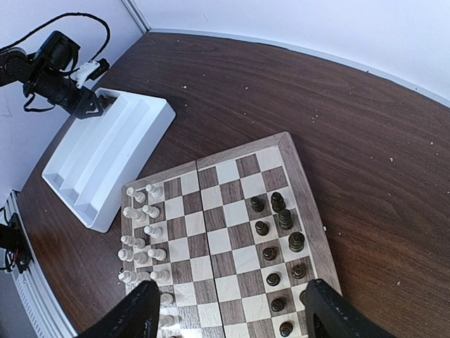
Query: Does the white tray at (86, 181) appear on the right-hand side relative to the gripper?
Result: no
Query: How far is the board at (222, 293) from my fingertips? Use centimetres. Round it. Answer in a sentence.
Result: The board at (222, 293) is located 20 cm from the end effector's fingertips.
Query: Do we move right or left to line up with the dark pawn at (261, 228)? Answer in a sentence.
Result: From the hand's current position, the dark pawn at (261, 228) is to the right.
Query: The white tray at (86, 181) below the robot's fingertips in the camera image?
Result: No.
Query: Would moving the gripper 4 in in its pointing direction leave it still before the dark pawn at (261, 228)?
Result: yes
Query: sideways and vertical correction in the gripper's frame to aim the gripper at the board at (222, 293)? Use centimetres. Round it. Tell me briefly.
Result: Move 1 cm left and 16 cm down.
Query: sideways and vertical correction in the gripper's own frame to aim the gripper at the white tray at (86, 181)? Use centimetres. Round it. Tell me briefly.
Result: You'd move 28 cm left and 10 cm down.
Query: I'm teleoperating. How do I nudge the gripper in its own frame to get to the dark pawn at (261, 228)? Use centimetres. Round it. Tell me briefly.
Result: Move 4 cm right, 9 cm down and 16 cm forward.
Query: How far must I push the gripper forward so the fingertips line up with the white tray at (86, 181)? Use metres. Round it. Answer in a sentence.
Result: Along the tool axis, the white tray at (86, 181) sits beyond the tool tip by 0.30 m.
